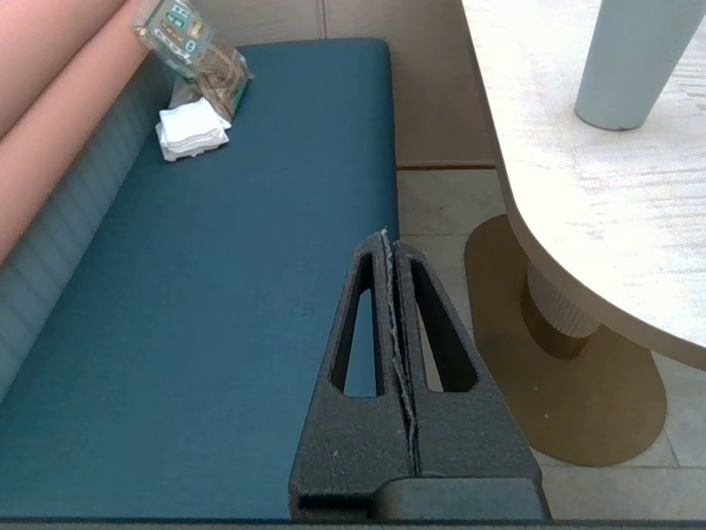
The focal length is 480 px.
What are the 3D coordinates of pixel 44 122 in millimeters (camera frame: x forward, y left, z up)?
(618, 409, 189)

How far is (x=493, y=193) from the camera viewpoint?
1.488 m

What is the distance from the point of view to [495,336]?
1111mm

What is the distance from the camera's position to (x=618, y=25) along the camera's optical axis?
36.1 cm

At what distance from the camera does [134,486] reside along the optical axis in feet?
1.632

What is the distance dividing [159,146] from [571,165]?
0.803 metres

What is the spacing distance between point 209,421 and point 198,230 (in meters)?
0.337

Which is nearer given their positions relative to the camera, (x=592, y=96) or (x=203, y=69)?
(x=592, y=96)

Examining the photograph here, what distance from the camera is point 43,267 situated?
65.3 centimetres

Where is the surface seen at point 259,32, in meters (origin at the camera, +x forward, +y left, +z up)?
(1.313, 0.260, 0.644)

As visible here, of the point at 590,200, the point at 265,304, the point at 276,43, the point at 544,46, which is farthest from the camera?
the point at 276,43

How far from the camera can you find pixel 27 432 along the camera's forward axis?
1.780 ft

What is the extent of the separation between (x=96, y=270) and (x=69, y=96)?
0.254 meters

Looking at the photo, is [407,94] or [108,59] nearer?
[108,59]

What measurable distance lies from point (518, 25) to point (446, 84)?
0.858 metres

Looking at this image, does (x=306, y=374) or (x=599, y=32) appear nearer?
(x=599, y=32)

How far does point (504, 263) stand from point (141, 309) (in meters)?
0.915

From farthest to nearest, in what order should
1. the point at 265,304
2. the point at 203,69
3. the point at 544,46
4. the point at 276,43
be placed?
the point at 276,43, the point at 203,69, the point at 265,304, the point at 544,46

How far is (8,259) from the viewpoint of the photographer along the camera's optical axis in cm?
58.8

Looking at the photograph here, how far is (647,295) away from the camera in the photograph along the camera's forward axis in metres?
0.295

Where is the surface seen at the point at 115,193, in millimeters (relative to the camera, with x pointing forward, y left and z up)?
(841, 426, 127)

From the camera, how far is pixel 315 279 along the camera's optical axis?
26.97 inches

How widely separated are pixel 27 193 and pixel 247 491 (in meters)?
0.445
